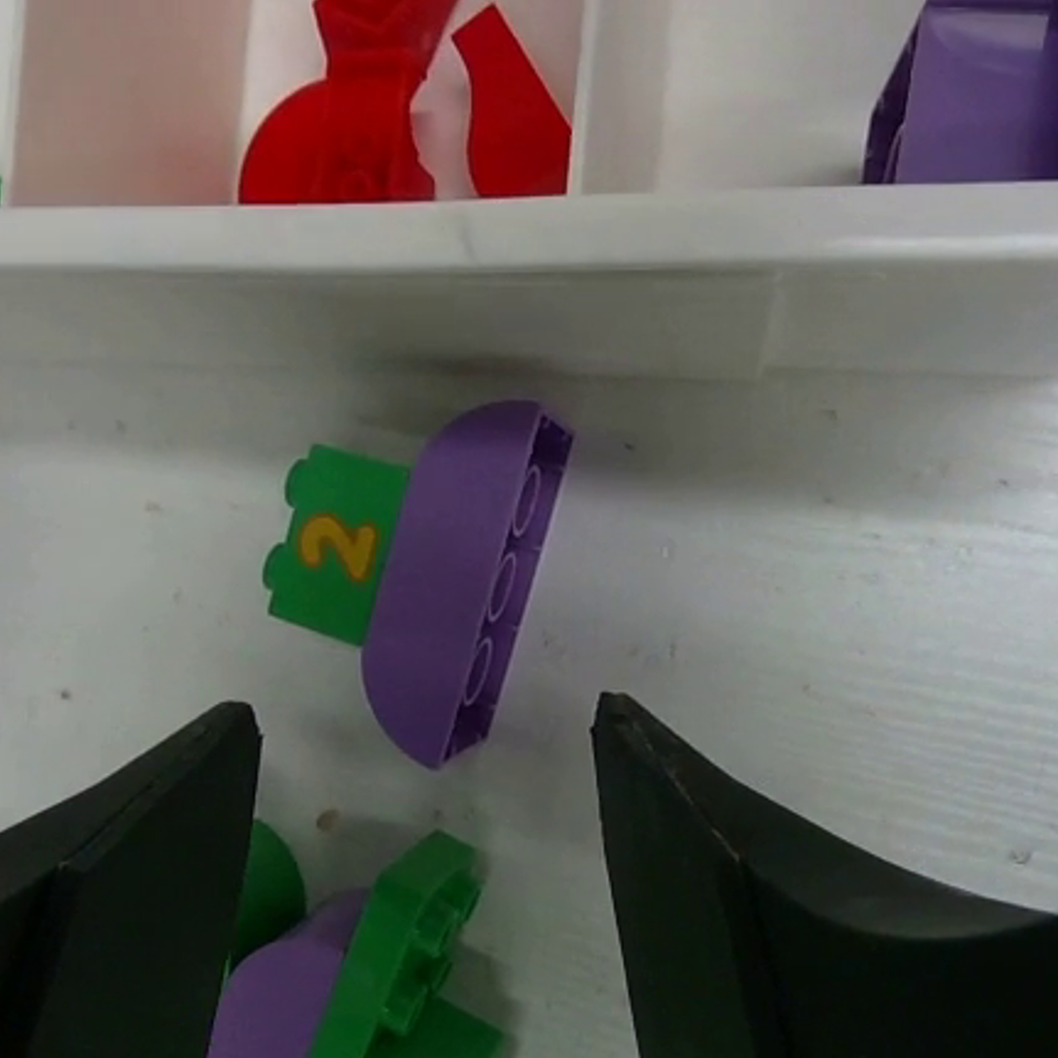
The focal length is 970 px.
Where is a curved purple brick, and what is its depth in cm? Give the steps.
Position in the image: (467, 575)
Edge pixels: (407, 755), (508, 401)
Span in pixels = sqrt((508 - 407)**2 + (755 - 401)**2) = 368 px
Physical span ~ 6.1 cm
Depth = focal length * physical span / span in pixels = 970 * 6.1 / 368 = 16.1 cm
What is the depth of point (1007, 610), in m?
0.164
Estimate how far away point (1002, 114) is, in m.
0.116
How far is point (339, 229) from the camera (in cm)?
9.8
